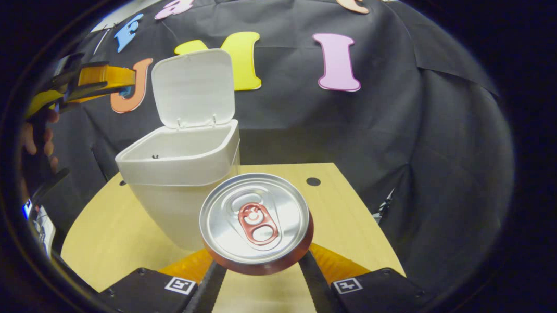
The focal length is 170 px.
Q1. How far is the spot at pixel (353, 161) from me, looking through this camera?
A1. about 72.2 cm

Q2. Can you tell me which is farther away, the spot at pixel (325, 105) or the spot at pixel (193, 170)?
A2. the spot at pixel (325, 105)

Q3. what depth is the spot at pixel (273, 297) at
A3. about 20.2 cm

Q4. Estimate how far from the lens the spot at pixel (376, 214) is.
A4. about 92.7 cm

